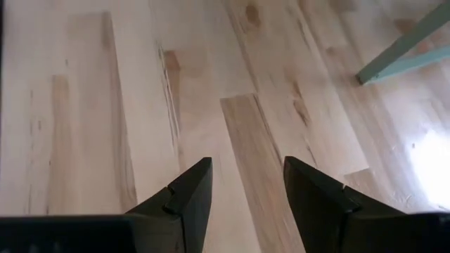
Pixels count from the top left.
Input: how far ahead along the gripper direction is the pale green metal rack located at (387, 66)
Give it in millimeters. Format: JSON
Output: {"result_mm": 137}
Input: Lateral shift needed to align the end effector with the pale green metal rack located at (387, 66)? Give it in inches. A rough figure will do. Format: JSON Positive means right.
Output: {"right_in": 6}
